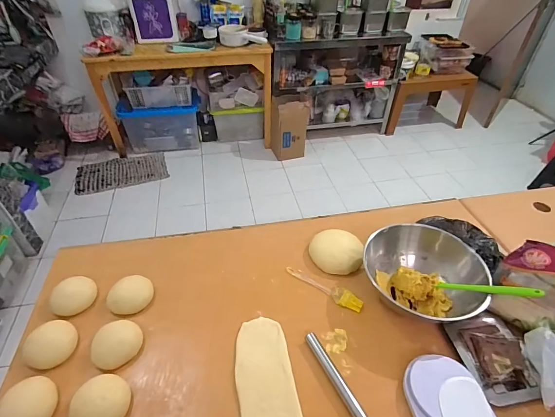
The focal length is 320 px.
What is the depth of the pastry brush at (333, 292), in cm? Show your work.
Edges: (286, 271), (363, 306)
Real size parallel to the image plane ~ 20.5 cm
Size in pixels = sqrt((363 - 286)**2 + (306 - 271)**2) = 85 px
Depth = focal length * real size / size in pixels = 320 * 20.5 / 85 = 77.2 cm
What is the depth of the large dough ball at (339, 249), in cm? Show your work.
Edges: (308, 252), (363, 252)
Real size parallel to the image plane ~ 14.6 cm
Size in pixels = 363 - 308 = 55 px
Depth = focal length * real size / size in pixels = 320 * 14.6 / 55 = 84.9 cm
